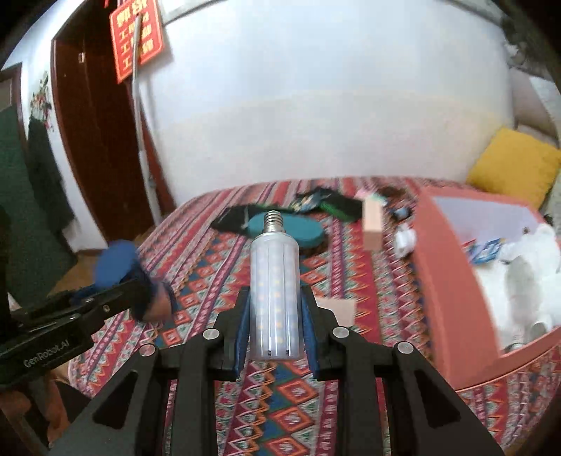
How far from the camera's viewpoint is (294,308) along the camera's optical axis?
0.103 m

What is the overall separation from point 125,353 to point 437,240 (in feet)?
1.806

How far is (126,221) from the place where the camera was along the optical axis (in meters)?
1.512

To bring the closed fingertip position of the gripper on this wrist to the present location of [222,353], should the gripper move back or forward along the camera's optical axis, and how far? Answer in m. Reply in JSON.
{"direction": "back", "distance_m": 0.058}

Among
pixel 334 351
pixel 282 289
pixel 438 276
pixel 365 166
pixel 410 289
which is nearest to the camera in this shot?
pixel 334 351

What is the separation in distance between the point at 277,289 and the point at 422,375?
78 mm

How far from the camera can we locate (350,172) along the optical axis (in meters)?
0.766

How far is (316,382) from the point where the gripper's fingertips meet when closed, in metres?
0.177

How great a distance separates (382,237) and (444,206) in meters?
0.147

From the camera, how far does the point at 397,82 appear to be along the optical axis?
51.7 centimetres

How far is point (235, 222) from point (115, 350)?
16.28 inches

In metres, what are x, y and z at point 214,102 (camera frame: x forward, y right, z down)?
(0.698, -0.236, -0.525)

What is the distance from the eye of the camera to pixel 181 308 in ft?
1.167

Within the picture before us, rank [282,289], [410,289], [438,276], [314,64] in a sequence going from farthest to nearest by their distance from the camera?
1. [314,64]
2. [410,289]
3. [438,276]
4. [282,289]

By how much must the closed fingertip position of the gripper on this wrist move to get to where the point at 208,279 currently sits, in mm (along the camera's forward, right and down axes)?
(281, -135, 46)

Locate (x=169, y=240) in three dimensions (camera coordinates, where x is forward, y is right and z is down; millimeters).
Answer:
(570, -305, 8)

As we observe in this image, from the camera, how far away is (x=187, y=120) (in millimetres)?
755

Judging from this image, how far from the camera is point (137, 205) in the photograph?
4.536 feet

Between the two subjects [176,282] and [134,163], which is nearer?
[176,282]

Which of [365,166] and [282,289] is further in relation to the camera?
[365,166]

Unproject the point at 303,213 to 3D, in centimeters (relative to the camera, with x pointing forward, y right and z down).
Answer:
(54.7, 7.2, -6.2)

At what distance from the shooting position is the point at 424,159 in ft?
2.138

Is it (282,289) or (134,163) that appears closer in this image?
(282,289)

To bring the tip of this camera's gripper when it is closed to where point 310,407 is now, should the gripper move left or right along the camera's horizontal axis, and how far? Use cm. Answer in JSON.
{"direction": "right", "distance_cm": 4.0}

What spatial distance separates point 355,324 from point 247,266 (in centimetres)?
23.5

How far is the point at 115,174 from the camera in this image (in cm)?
116.4

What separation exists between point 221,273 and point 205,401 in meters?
0.382
